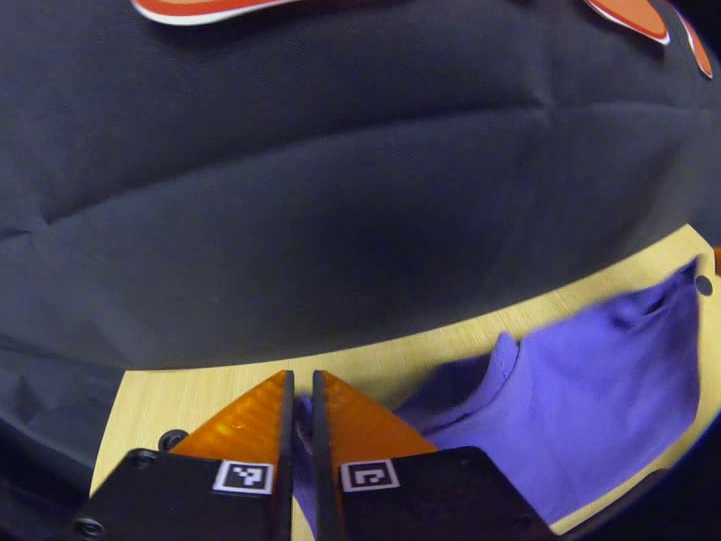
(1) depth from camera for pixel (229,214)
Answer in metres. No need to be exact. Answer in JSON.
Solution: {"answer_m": 0.16}
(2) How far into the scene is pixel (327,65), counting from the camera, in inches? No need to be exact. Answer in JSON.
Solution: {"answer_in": 4}
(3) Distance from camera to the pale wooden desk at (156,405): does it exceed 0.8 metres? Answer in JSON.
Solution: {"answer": false}
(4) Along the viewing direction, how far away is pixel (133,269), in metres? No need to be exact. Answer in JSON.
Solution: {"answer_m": 0.18}
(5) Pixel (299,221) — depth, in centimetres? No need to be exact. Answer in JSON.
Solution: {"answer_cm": 18}
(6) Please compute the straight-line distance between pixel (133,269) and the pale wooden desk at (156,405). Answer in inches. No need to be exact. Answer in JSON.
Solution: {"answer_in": 12}
